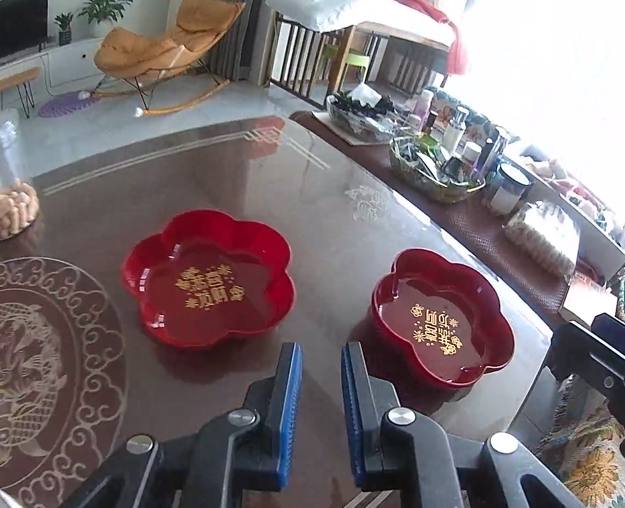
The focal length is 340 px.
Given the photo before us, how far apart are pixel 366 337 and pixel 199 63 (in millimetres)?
2732

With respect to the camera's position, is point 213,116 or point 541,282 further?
point 213,116

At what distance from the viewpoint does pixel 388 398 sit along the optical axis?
0.085 meters

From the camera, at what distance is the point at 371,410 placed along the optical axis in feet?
0.256

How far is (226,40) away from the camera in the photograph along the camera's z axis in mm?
2094

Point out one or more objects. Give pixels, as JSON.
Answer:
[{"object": "dark glass-topped table", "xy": [217, 177]}]

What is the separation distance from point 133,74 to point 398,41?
248.3 centimetres

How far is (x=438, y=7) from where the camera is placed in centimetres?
223.3

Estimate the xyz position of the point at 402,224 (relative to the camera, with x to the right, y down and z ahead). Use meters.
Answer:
(0.142, -0.047, 0.513)

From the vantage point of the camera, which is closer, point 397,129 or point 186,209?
point 186,209

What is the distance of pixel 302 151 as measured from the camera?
61.9 centimetres

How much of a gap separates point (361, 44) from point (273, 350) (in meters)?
2.792

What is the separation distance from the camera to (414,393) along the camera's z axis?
31.1 centimetres

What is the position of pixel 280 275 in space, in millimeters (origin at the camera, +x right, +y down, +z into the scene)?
(-34, 23, 351)

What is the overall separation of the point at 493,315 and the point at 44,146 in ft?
6.593

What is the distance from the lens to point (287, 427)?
2.77 inches

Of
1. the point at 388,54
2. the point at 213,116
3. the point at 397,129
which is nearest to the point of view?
the point at 397,129

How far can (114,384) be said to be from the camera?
0.826 feet
